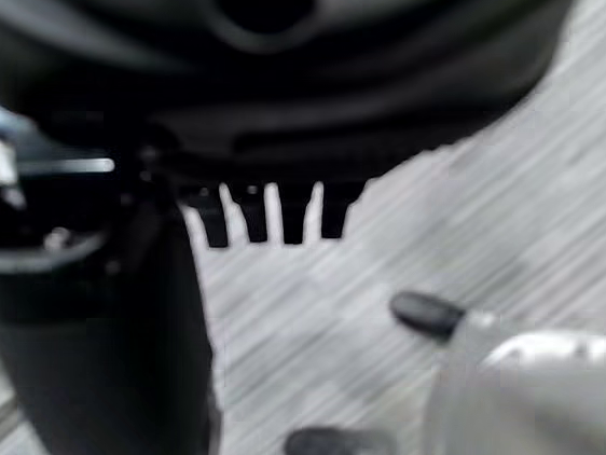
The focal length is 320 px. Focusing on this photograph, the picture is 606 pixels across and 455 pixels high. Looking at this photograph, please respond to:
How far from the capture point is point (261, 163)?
0.068 meters

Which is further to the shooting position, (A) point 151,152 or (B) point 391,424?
(B) point 391,424

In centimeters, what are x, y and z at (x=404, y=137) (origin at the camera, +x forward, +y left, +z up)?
(6.8, -2.0, 1.8)

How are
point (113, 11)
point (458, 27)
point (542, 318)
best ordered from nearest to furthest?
point (113, 11)
point (458, 27)
point (542, 318)

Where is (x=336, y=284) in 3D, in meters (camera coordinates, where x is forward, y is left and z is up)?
(0.631, -0.066, -0.111)

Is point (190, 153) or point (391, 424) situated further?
point (391, 424)

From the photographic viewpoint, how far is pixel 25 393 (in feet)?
0.193

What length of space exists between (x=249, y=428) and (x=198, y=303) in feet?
2.172

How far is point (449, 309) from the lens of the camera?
1.921 feet

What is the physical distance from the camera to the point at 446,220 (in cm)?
61.6

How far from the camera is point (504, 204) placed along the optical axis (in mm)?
607

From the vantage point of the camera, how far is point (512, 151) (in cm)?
62.1

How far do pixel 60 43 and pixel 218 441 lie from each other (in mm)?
120

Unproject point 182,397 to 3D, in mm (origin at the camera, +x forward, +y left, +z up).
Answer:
(74, 28, -40)

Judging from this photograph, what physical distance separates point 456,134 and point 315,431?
652 millimetres

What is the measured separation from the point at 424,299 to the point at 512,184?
0.862 feet

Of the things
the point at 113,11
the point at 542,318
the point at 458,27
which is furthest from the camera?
the point at 542,318

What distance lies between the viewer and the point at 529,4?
76mm

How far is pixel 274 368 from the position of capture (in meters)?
0.628

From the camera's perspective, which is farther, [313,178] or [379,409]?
[379,409]

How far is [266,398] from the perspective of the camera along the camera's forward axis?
62.1 cm

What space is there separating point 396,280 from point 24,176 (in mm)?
610

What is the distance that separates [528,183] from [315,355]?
50.2 centimetres
